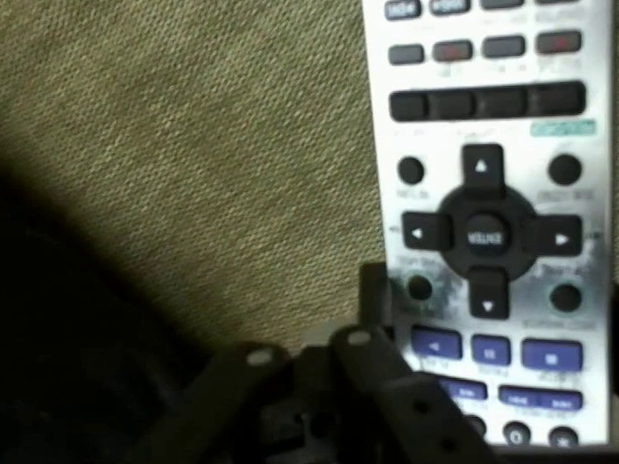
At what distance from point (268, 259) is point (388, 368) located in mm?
237

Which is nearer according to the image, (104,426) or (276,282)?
(104,426)

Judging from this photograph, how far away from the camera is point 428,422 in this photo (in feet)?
0.303

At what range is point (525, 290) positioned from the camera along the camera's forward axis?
13.9 cm

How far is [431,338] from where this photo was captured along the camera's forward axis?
15.2 centimetres

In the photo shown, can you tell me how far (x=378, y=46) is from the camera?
0.139 m

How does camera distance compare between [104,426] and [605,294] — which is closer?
[605,294]

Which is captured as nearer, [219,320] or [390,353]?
[390,353]

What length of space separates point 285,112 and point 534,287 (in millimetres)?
203

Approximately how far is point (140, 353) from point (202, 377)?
0.221m

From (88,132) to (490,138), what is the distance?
269 millimetres

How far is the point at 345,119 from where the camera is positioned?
1.021 feet

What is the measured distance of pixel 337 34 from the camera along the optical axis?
30.2cm

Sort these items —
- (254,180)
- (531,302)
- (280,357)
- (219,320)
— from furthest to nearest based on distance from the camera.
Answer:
(219,320) → (254,180) → (531,302) → (280,357)

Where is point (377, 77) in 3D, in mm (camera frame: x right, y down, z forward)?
(15, -34, 141)

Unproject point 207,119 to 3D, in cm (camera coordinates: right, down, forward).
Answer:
(-5.1, -5.7, 33.2)

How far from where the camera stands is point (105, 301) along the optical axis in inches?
13.15

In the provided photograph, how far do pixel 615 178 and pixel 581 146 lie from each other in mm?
10

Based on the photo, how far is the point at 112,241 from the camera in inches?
14.35

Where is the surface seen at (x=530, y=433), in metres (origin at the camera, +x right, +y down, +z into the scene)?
(0.052, 0.047, 0.149)

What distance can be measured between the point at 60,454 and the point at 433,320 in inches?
8.23

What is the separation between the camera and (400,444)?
88mm

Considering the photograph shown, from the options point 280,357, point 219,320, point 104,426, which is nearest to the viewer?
point 280,357
